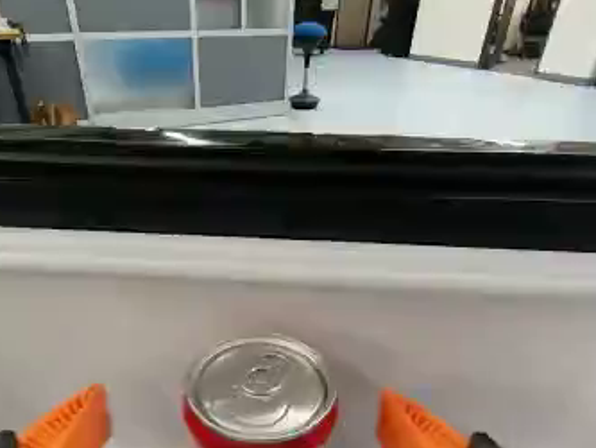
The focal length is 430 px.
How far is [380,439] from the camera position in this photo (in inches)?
7.01

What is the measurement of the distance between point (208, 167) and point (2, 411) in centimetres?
17.5

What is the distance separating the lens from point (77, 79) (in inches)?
124.13

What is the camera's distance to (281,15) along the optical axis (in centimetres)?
394.0

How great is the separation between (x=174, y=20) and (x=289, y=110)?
1309 millimetres

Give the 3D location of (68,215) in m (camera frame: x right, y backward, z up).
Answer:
(-0.084, -0.152, 0.003)

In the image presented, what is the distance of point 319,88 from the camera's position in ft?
18.05

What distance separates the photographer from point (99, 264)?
0.494 ft

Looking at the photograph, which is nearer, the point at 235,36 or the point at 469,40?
the point at 235,36

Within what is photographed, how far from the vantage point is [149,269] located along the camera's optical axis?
0.15 m

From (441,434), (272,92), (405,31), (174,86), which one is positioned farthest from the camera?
(405,31)

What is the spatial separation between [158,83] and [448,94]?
3477mm

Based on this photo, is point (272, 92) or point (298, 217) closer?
point (298, 217)

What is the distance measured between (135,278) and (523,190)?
13.7 centimetres

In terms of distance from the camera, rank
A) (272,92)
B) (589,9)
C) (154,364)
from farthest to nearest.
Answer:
(589,9), (272,92), (154,364)

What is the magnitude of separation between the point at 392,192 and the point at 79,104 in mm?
3572

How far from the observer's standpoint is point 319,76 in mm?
6340

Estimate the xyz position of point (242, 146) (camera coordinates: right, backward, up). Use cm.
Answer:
(-1.9, -14.9, 2.5)

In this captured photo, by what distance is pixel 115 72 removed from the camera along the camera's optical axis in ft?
10.83

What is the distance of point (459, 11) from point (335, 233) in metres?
8.70

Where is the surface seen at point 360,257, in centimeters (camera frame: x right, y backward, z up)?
(2.1, -15.3, -1.2)

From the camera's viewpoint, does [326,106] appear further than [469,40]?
No

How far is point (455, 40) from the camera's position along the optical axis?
7930 millimetres
